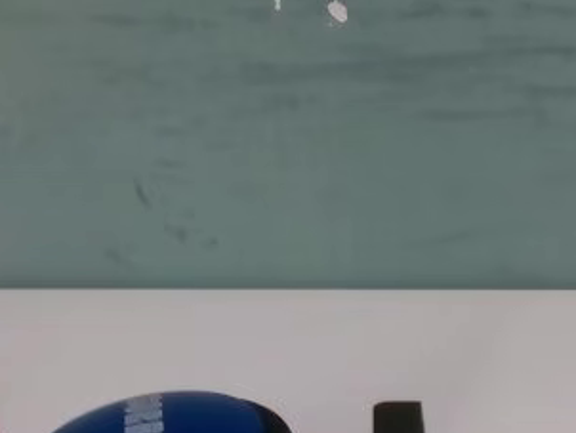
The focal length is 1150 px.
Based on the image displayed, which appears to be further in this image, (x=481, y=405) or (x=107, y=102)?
(x=107, y=102)

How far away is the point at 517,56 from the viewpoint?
0.468 m

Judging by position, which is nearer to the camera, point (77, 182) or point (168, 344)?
point (168, 344)

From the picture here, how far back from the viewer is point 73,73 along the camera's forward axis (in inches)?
21.18

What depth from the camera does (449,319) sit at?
18.58 inches

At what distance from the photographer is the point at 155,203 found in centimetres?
54.5

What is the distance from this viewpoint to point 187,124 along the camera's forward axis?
527mm

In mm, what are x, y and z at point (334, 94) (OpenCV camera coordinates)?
(20, -53, 499)

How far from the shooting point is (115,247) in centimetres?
56.0

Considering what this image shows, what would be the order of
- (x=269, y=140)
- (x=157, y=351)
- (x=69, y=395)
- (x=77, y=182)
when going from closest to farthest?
(x=69, y=395) → (x=157, y=351) → (x=269, y=140) → (x=77, y=182)

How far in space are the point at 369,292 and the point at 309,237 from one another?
0.037 m

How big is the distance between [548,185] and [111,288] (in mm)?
219

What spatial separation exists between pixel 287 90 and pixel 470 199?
0.304 ft

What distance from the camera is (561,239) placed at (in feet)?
1.590

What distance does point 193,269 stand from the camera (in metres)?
0.550

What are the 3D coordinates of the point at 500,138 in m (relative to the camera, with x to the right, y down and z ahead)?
(0.089, -0.033, 0.480)

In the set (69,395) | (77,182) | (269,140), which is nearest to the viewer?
(69,395)

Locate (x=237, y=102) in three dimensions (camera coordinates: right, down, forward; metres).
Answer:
(-0.022, -0.051, 0.515)

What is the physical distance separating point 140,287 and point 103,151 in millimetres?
68

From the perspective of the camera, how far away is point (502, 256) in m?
0.496

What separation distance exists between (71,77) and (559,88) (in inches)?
8.71

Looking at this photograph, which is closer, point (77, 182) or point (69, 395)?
point (69, 395)

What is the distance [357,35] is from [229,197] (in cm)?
9.8
